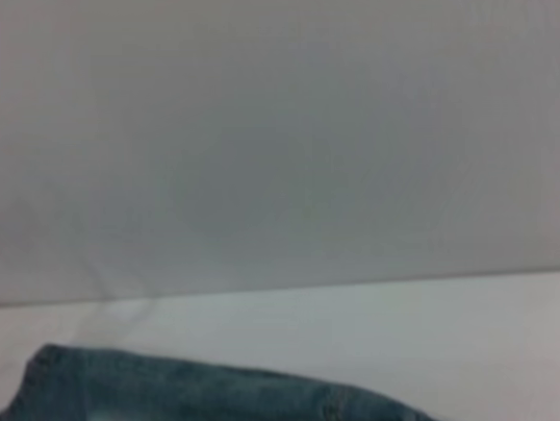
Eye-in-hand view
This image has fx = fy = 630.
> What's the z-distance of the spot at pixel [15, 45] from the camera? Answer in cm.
48.4 centimetres
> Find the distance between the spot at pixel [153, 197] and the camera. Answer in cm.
55.3 centimetres
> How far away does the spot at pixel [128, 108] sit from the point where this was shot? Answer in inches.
19.2 inches
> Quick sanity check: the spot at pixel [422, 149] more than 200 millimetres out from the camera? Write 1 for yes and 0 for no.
1
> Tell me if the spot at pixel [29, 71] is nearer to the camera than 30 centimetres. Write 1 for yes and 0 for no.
0
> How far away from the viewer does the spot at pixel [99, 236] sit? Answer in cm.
62.5 centimetres
